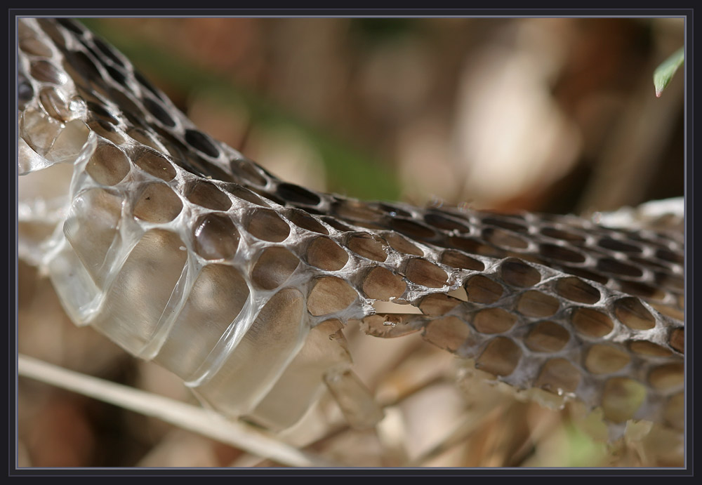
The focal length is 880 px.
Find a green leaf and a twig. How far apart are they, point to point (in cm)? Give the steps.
Green leaf: pixel (667, 70), depth ≈ 9.4 cm
Twig: pixel (170, 413), depth ≈ 12.9 cm
Gap across the image ≈ 7.4 cm
Depth gap = 12.9 - 9.4 = 3.5 cm
Distance = √(gap across the image² + depth gap²) = √(7.4² + 3.5²) = 8.2 cm
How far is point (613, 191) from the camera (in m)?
0.186
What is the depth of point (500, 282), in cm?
9.2
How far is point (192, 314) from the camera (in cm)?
8.8
